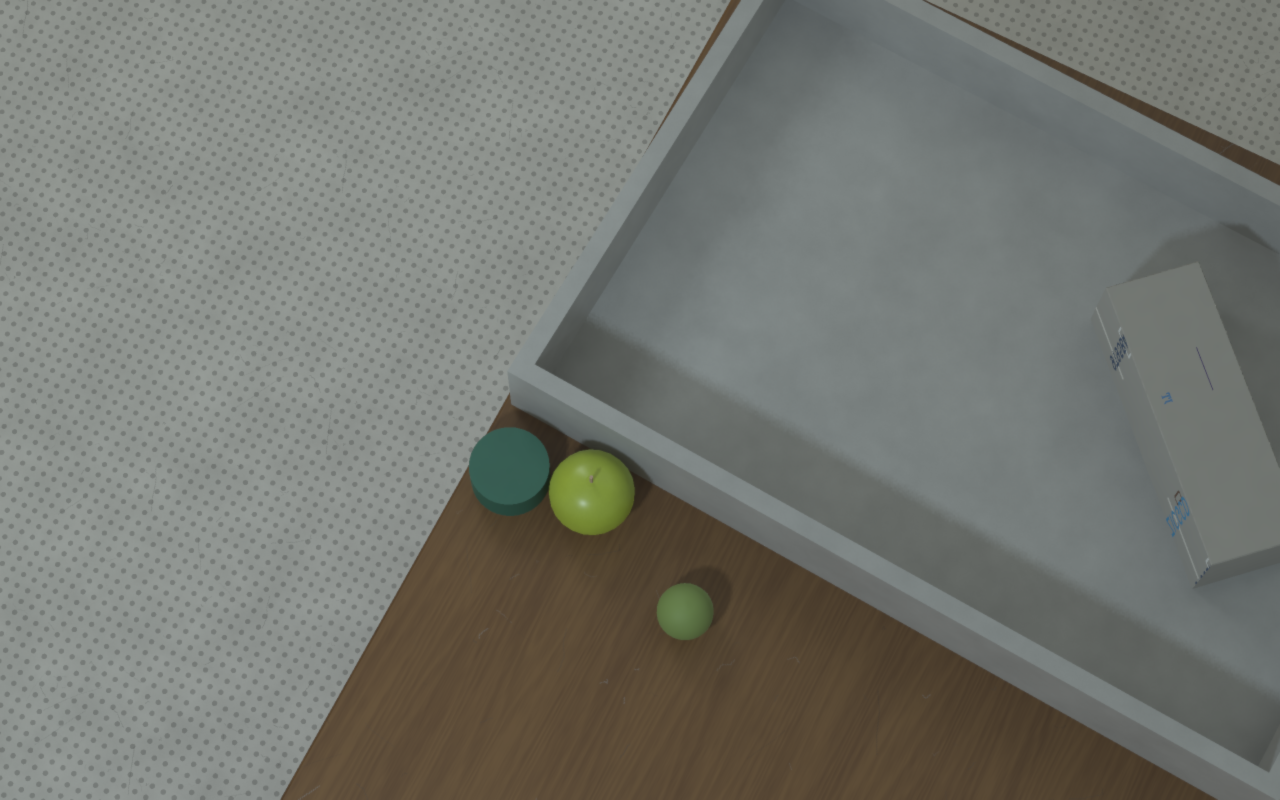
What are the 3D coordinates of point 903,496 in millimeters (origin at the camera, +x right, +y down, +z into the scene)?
(189, 69, 1925)

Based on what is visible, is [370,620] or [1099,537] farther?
[370,620]

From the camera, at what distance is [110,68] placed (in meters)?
2.767

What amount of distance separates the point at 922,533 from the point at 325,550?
0.860 meters

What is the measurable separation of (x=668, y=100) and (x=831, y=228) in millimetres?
800

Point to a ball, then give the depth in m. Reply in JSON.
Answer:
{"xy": [685, 611], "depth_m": 1.860}

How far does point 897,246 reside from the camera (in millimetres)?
1985

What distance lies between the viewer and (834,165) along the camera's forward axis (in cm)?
200.5

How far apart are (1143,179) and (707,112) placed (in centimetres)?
32.9

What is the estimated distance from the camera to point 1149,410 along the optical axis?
188.4 centimetres

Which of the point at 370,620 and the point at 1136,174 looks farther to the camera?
the point at 370,620

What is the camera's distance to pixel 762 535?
6.217ft

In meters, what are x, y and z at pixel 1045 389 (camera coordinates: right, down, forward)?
(0.295, -0.008, 1.951)

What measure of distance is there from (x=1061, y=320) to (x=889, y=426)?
0.153 m

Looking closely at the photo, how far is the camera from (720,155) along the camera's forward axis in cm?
200.7

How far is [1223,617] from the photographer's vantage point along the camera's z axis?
1899 millimetres

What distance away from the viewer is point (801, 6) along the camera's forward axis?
204.6 cm

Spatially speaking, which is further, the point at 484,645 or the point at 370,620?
the point at 370,620
